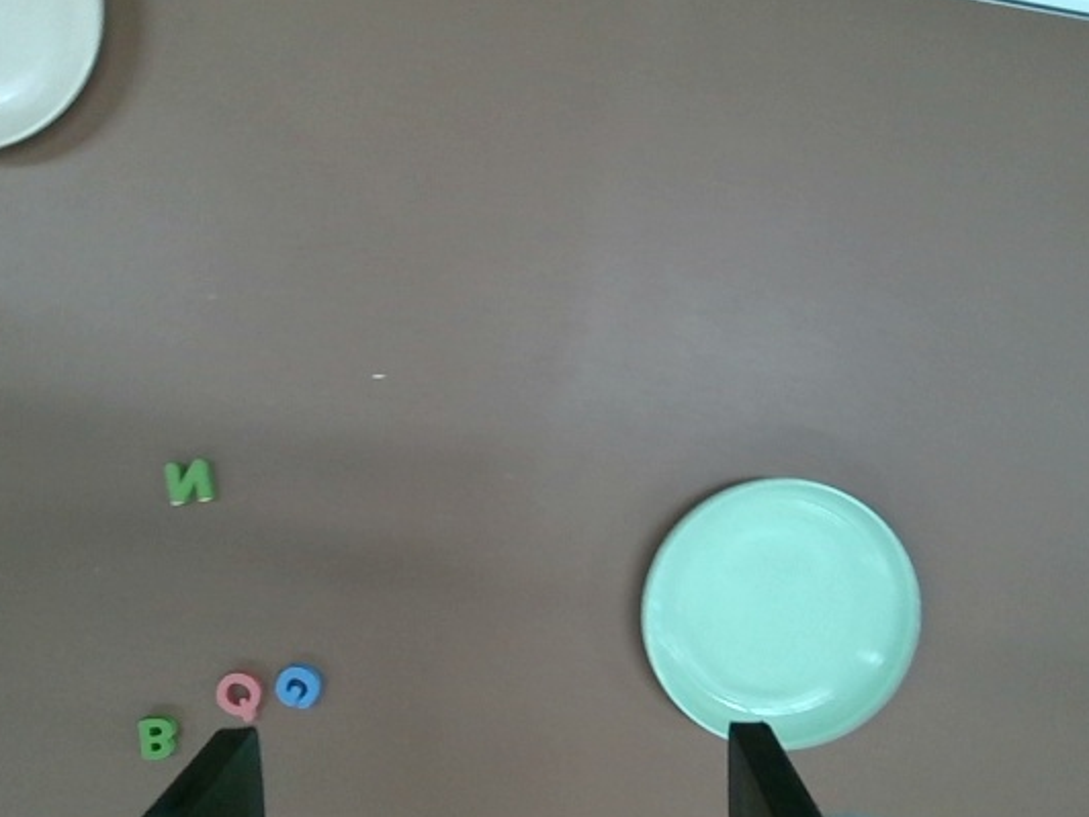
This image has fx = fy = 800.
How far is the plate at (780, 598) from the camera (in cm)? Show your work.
Real span ≈ 20.1 cm
Edges: (645, 586), (917, 636)
Span in pixels = √((917 − 645)² + (636 − 586)²) = 277 px
Distance from the camera = focal length × real span / span in pixels = 800 × 20.1 / 277 = 58.1 cm
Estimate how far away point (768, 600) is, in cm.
58.6
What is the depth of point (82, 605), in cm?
58.8
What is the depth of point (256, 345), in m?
0.572
